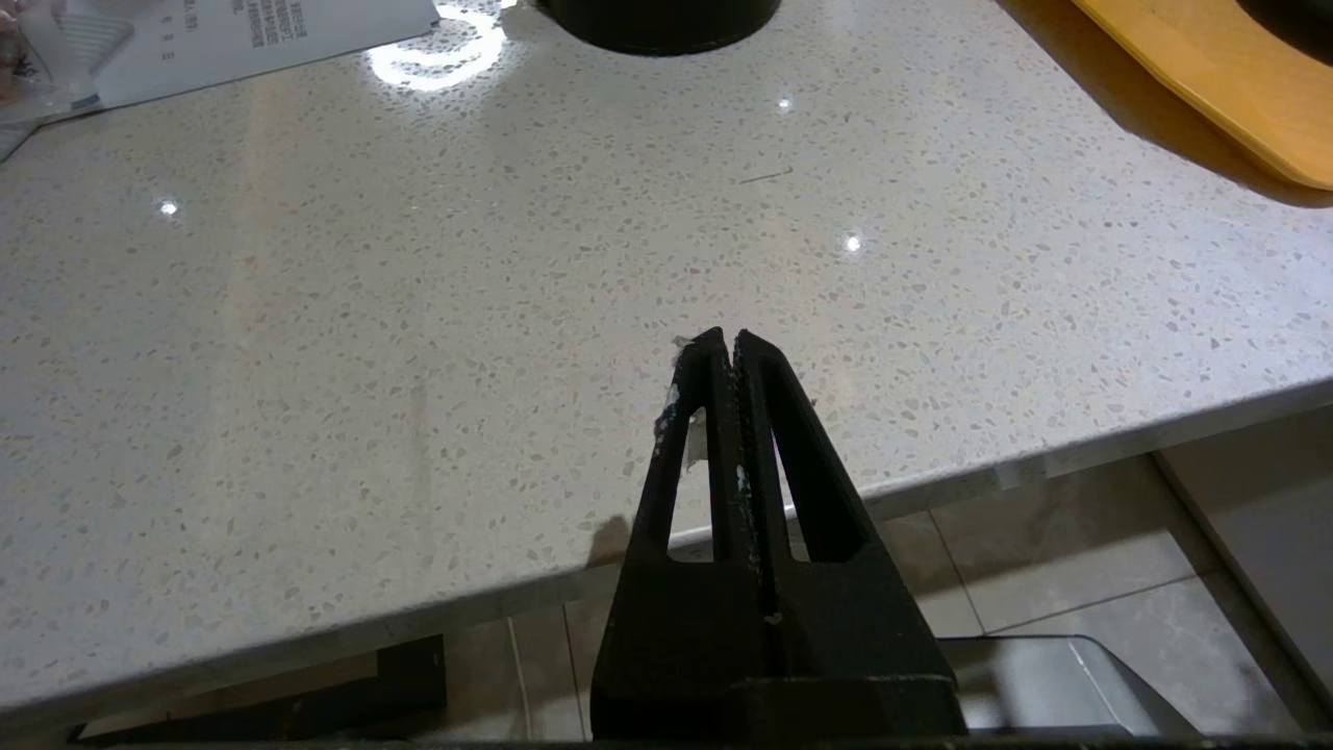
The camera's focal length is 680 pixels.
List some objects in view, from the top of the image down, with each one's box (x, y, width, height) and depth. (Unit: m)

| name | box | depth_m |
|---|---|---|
| yellow tray | [1074, 0, 259, 191] | 0.317 |
| black metal part | [70, 635, 376, 112] | 0.846 |

